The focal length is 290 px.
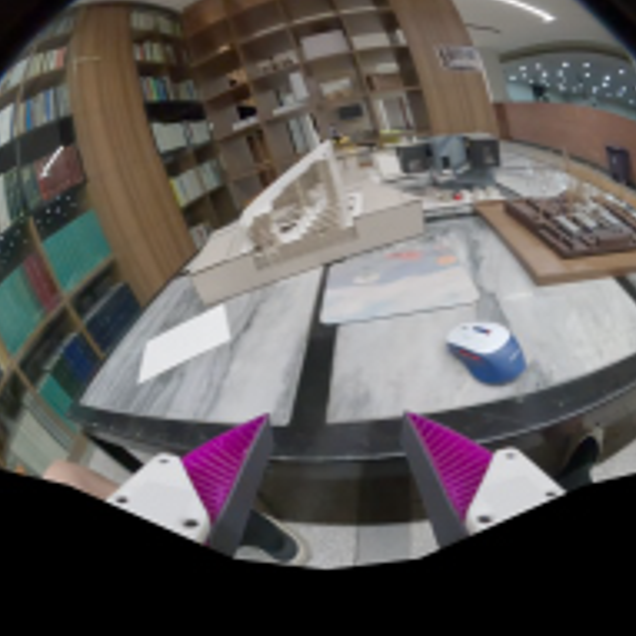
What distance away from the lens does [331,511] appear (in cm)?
59.9

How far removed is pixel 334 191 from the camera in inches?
21.81

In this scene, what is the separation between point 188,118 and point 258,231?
3.090m

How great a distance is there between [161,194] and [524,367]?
7.250ft

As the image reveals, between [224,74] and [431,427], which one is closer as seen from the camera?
[431,427]

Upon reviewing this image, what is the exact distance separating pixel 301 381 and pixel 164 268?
176.4cm

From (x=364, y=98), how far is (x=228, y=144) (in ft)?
5.308

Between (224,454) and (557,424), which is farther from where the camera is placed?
(557,424)

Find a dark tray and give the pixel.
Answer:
[587,234]

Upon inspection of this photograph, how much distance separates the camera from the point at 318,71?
237.6 cm

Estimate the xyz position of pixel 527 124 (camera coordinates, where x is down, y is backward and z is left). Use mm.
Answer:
(-4448, -4179, -4872)

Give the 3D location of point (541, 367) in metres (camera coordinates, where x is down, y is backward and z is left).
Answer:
(0.063, -0.266, -0.264)

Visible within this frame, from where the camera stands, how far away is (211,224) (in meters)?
2.438

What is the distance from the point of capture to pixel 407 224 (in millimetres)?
614

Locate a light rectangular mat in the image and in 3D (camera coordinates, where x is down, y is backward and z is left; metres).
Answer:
(397,281), at (-0.064, -0.501, -0.141)

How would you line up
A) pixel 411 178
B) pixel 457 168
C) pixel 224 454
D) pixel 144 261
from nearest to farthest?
pixel 224 454, pixel 457 168, pixel 411 178, pixel 144 261

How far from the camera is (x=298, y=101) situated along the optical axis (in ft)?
7.194

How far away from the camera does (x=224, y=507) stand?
7.9cm

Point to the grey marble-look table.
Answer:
(304,384)

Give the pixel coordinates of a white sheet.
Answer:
(188,344)

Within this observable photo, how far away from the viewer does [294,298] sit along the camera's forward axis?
21.89 inches

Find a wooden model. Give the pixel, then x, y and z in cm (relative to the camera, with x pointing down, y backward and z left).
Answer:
[314,218], at (-20.8, -58.4, 0.8)
